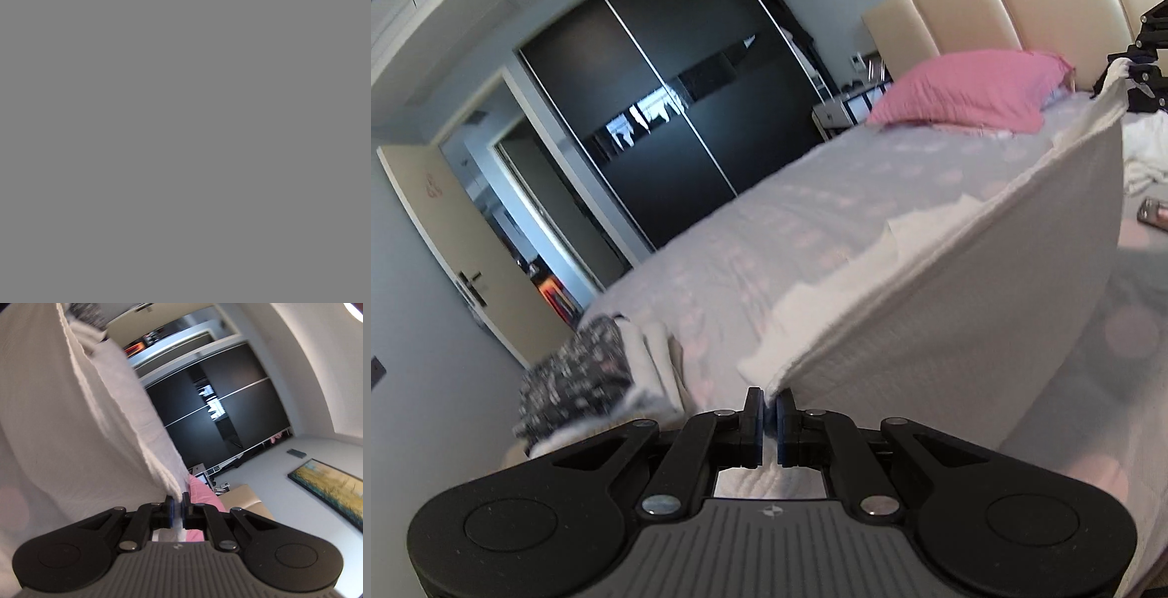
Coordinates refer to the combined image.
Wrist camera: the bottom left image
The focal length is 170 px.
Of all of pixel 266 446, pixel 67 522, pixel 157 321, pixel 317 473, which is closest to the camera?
pixel 67 522

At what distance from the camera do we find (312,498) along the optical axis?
3.734 feet

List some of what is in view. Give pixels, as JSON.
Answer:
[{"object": "white garment", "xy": [74, 429]}]

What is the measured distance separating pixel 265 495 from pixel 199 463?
1202mm

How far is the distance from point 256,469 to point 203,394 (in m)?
1.366

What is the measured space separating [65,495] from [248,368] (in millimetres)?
2781

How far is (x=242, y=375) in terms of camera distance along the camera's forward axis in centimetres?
228.5

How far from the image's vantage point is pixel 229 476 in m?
2.592

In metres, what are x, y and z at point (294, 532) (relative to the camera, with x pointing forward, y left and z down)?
(0.056, -0.049, 0.033)

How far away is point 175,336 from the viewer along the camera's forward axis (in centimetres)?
268.8

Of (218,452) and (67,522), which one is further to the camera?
(218,452)

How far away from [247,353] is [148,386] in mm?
1689

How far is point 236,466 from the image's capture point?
8.576ft

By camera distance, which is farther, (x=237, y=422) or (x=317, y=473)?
(x=237, y=422)

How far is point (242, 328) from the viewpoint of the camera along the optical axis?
209.9 cm

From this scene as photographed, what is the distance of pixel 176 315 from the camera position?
196.4cm

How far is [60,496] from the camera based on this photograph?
0.162 metres

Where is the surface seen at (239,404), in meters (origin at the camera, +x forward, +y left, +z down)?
(2.383, -0.873, -0.778)
